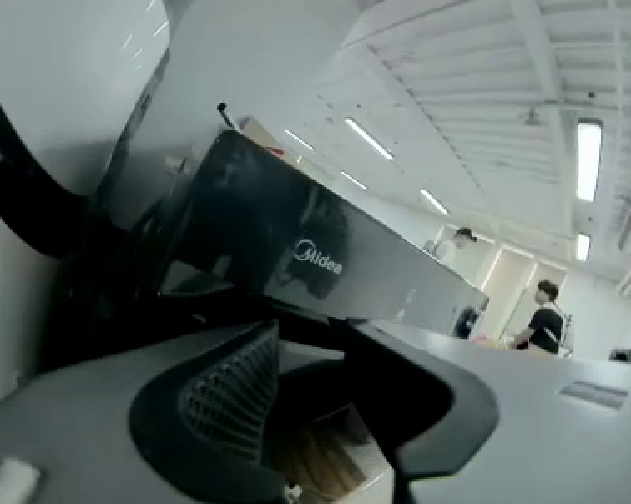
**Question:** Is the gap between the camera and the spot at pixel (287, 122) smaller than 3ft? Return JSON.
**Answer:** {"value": false}

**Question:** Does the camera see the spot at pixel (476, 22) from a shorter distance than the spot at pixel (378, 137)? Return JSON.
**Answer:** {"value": true}

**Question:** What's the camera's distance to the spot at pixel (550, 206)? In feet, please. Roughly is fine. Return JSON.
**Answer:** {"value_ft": 10}

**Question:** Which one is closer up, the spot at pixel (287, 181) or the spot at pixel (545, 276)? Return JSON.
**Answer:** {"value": "spot at pixel (287, 181)"}

